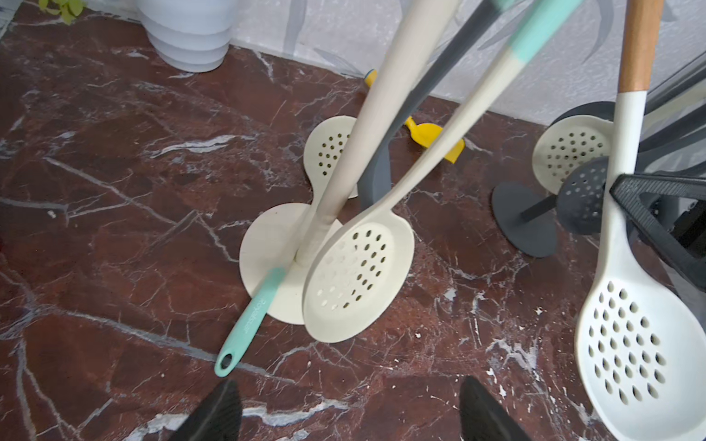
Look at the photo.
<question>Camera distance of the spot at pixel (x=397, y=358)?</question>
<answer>361 millimeters</answer>
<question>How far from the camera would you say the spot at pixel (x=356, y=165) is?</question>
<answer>208 millimeters</answer>
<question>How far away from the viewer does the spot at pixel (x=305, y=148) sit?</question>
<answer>421 millimeters</answer>
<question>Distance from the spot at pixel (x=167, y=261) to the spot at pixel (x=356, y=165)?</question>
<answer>232 millimeters</answer>
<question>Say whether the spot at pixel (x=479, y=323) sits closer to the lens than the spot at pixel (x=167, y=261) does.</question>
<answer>no</answer>
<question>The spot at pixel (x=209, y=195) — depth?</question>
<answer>363 millimeters</answer>
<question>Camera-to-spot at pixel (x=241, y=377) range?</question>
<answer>298 millimeters</answer>
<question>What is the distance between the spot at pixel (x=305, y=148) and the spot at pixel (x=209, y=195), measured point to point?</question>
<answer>134 millimeters</answer>
